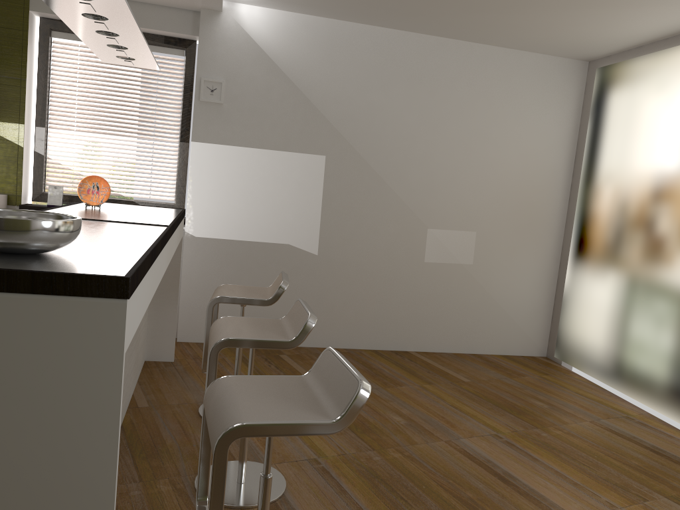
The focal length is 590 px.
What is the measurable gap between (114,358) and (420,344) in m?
4.16

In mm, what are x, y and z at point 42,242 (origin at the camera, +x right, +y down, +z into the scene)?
(-784, -34, 1550)

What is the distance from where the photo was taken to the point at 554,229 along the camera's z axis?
547 centimetres

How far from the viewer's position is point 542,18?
168 inches

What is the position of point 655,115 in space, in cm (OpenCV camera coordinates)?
(238, -105, 444)

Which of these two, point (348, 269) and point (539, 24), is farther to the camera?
point (348, 269)

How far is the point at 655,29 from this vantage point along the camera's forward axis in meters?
4.24

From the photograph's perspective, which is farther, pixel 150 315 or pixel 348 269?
pixel 348 269

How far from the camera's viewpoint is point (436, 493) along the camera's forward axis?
2.81 meters

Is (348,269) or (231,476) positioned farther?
(348,269)

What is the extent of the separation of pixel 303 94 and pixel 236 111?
1.86ft

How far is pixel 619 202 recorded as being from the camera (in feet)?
15.6

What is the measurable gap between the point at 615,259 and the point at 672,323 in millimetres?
764

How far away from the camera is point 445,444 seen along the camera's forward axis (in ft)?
11.1

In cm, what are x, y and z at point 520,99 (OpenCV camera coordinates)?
(160, -138, 523)

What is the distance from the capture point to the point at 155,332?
4301 millimetres

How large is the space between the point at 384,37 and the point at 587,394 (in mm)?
3307

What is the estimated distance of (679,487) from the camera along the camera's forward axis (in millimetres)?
3144

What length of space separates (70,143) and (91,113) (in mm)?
296

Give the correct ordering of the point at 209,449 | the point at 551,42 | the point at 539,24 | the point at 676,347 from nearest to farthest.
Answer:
the point at 209,449
the point at 676,347
the point at 539,24
the point at 551,42

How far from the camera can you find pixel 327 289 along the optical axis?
5.09m

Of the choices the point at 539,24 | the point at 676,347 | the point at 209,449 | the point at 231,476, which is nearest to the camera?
the point at 209,449

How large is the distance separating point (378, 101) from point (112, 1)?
3.06 metres
